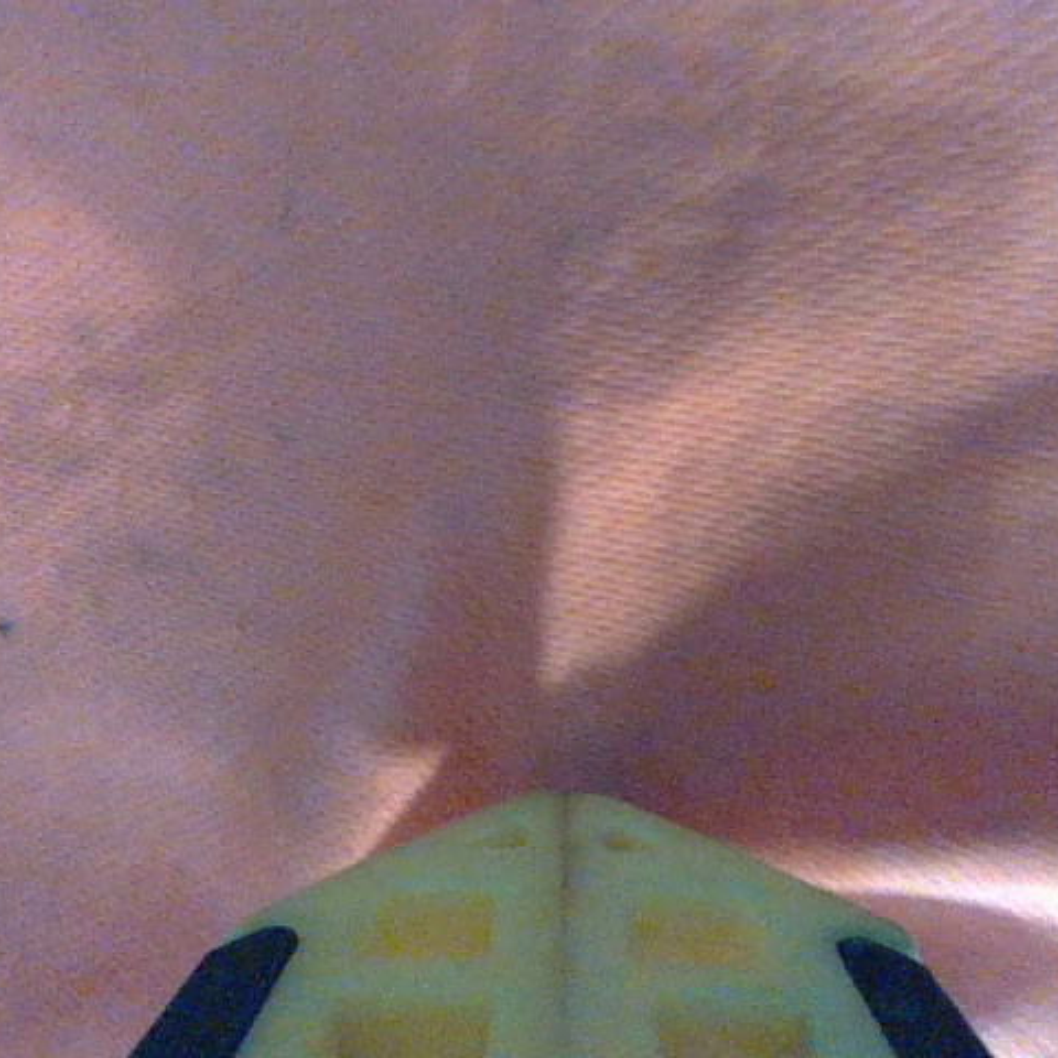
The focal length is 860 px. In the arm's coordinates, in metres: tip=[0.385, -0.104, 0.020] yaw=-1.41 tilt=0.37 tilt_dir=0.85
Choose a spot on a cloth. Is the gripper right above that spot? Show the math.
Cloth: pixel (400, 417)
Where the gripper would land: (579, 811)
Gap right in the picture ≈ -0.020 m
Gap up in the picture ≈ 0.045 m
Picture right, in the arm's axes = (cos(yaw), sin(yaw)) = (cos(-1.41), sin(-1.41)) = (0.160, -0.987)
Picture up, in the arm's axes = (-sin(yaw), cos(yaw)) = (0.987, 0.160)
Move = gap right × picture right + gap up × picture up = -0.020 × (0.160, -0.987) + 0.045 × (0.987, 0.160) = (0.041, 0.027) m
Goal = tip + move = (0.385, -0.104) + (0.041, 0.027) = (0.426, -0.077) m
Length of the move = √(0.041² + 0.027²) = 0.049 m
Lined up (within 0.02 m)? 0.049 ≥ 0.02, so no
